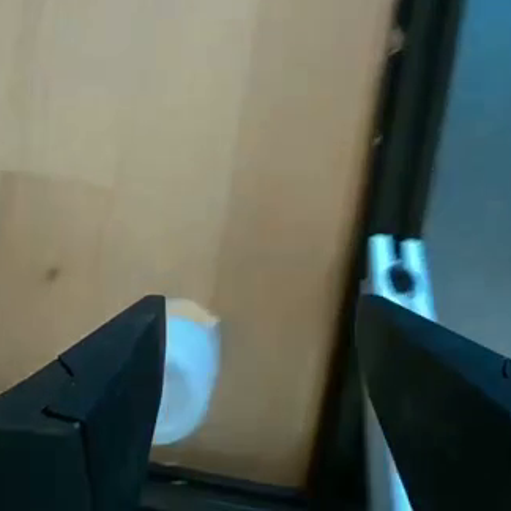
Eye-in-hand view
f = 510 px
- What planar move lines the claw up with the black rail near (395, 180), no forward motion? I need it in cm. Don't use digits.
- right: six centimetres, up: one centimetre
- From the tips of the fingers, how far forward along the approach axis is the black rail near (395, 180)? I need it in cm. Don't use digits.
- ten centimetres
